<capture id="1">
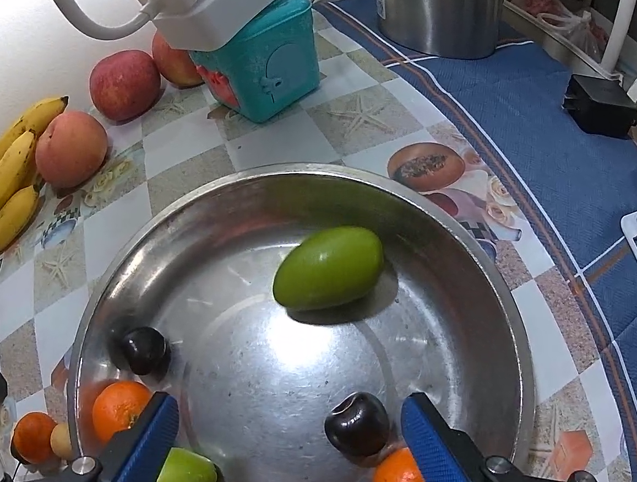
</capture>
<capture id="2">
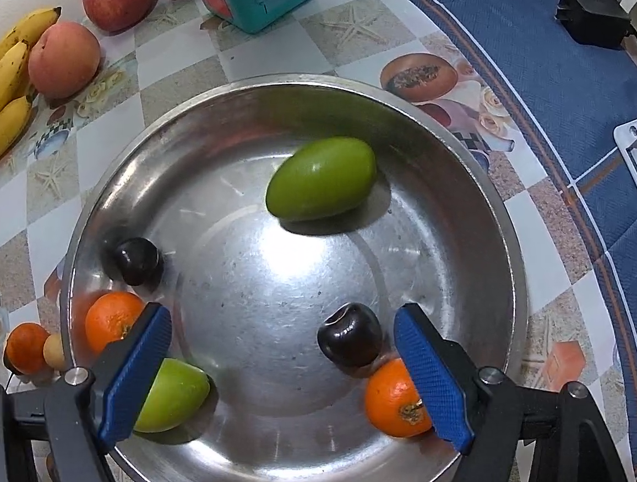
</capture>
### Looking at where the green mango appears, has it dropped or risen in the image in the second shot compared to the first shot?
Risen

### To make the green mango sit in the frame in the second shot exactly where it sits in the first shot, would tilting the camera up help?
Yes

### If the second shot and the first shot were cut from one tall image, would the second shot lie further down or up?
Down

